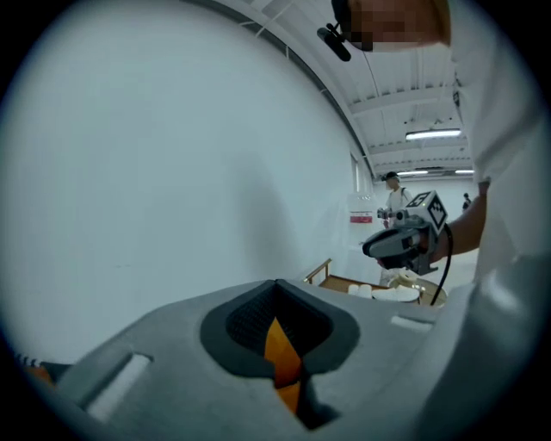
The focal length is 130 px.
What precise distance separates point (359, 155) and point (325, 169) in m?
2.812

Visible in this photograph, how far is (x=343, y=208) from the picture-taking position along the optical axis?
1.562 m

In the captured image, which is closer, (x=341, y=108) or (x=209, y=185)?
(x=209, y=185)

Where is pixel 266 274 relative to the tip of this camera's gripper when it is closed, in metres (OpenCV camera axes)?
(-0.059, 0.232, 0.533)

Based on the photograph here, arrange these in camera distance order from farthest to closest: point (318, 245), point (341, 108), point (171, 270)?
point (341, 108), point (318, 245), point (171, 270)

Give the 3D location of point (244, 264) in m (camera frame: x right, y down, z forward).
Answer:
(-0.141, 0.204, 0.555)

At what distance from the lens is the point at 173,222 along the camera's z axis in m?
0.358

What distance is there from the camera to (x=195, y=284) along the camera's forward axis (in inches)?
15.76

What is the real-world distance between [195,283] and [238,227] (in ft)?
0.913

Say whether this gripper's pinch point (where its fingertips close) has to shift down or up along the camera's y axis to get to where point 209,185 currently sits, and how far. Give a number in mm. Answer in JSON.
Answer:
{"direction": "up", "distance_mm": 180}

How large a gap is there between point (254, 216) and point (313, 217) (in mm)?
556

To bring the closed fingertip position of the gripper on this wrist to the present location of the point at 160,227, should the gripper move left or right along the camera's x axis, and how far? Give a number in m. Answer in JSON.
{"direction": "left", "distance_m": 0.372}

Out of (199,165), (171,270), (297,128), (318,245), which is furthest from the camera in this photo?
(318,245)

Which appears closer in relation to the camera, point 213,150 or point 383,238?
point 383,238

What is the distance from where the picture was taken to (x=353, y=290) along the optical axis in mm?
716

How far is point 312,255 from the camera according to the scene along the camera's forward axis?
0.976 meters

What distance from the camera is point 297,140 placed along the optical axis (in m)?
0.845

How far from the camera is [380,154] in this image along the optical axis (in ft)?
10.356

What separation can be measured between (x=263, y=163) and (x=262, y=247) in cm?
42.5

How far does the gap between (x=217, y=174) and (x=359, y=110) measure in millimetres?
2595

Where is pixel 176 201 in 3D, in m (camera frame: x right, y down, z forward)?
(-0.329, -0.058, 0.363)

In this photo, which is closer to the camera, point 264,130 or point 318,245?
point 264,130

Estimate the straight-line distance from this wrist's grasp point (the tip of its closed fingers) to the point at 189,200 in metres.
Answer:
0.435

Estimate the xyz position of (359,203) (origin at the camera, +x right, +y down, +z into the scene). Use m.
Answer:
(0.775, -0.148, 1.086)

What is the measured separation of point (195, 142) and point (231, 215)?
0.316 m

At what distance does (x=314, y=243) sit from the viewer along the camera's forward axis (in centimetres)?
100.0

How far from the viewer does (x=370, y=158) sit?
3491 mm
